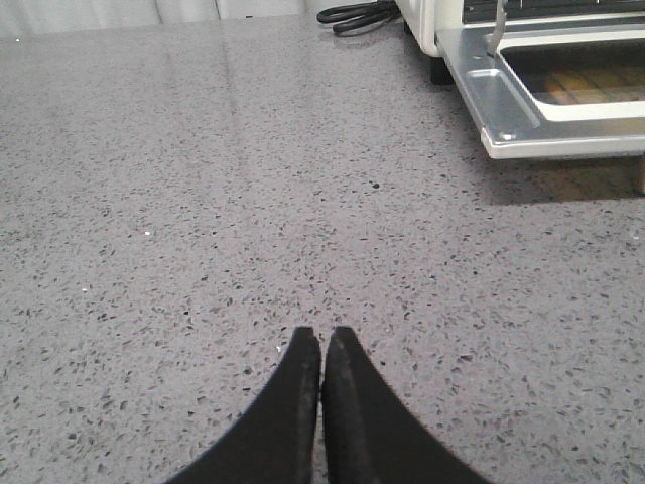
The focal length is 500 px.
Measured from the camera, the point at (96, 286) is 216 millimeters away.
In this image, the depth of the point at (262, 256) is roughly 224 millimeters.
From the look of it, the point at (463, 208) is 240 millimeters from the camera.
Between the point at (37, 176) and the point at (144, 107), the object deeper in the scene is the point at (144, 107).
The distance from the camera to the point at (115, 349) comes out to 186 millimeters.
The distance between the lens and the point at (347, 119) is 340 millimeters.
